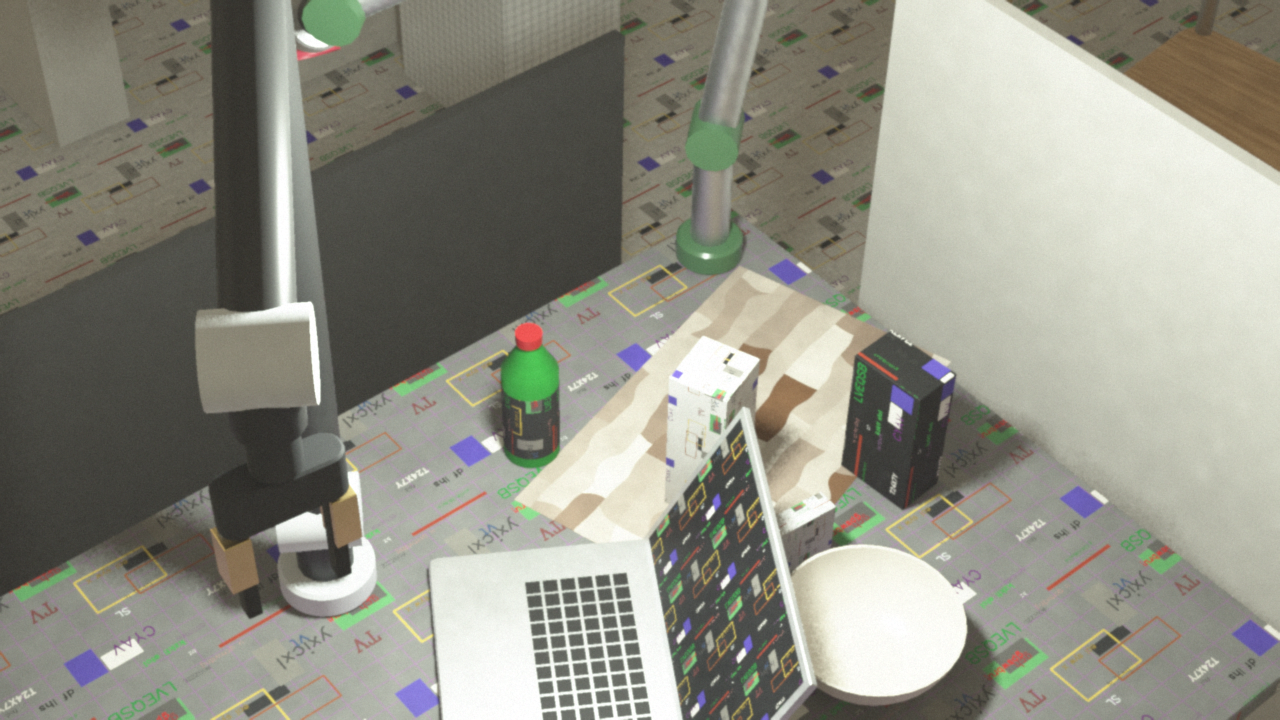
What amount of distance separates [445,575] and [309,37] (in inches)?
25.17

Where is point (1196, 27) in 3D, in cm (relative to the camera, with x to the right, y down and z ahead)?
(91.7, -54.8, 342.4)

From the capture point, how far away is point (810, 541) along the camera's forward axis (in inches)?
88.97

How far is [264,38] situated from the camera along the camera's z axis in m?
1.673

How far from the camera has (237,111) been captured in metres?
1.643

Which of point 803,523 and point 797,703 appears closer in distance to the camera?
point 797,703

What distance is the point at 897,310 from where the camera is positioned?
3.026 metres

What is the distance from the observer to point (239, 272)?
1591 mm

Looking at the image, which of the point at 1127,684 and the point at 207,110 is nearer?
the point at 1127,684

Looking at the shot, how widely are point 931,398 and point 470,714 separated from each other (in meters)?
0.593

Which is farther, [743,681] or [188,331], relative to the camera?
[188,331]

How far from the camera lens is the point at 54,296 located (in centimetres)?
237.2

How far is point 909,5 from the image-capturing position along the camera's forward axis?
2.699m

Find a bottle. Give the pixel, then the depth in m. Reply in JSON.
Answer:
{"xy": [530, 401], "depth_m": 2.300}

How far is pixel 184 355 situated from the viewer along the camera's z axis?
2.547 m

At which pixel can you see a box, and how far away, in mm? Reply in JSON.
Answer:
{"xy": [897, 419], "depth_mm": 2263}

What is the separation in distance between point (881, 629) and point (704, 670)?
0.229 meters

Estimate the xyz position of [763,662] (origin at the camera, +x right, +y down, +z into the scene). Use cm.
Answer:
(11.9, 29.1, 199.6)

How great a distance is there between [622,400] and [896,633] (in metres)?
0.454
